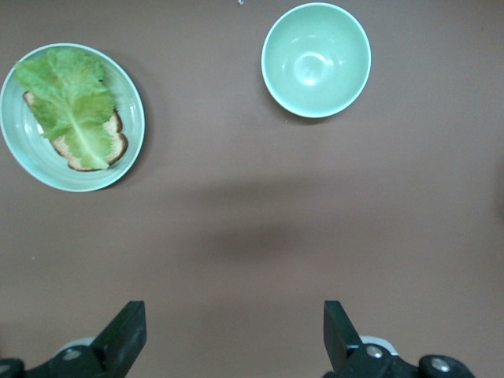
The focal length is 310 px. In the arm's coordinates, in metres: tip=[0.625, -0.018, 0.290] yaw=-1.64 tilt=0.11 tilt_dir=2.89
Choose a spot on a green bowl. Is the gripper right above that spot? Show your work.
Green bowl: at (315, 60)
Where the gripper would land: (251, 195)
Offset right in the image: about 0.089 m
Offset up in the image: about 0.188 m
Image right, in the arm's axes = (cos(yaw), sin(yaw)) = (cos(-1.64), sin(-1.64)) = (-0.069, -0.998)
Image up, in the arm's axes = (-sin(yaw), cos(yaw)) = (0.998, -0.069)
Move = offset right * image right + offset up * image up = 0.089 * (-0.069, -0.998) + 0.188 * (0.998, -0.069) = (0.181, -0.102) m
Target = tip + move = (0.625, -0.018) + (0.181, -0.102) = (0.806, -0.120) m
Length of the move = sqrt(0.181^2 + (-0.102)^2) = 0.208 m
Lined up (within 0.02 m)? 0.208 >= 0.02, so no
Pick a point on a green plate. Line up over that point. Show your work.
Green plate: at (23, 161)
Where the gripper would land: (251, 195)
Offset right in the image: about -0.321 m
Offset up in the image: about 0.058 m
Image right, in the arm's axes = (cos(yaw), sin(yaw)) = (cos(-1.64), sin(-1.64)) = (-0.069, -0.998)
Image up, in the arm's axes = (-sin(yaw), cos(yaw)) = (0.998, -0.069)
Move = offset right * image right + offset up * image up = -0.321 * (-0.069, -0.998) + 0.058 * (0.998, -0.069) = (0.080, 0.316) m
Target = tip + move = (0.625, -0.018) + (0.080, 0.316) = (0.705, 0.298) m
Length of the move = sqrt(0.080^2 + 0.316^2) = 0.326 m
Lined up already (within 0.02 m)? 0.326 >= 0.02, so no
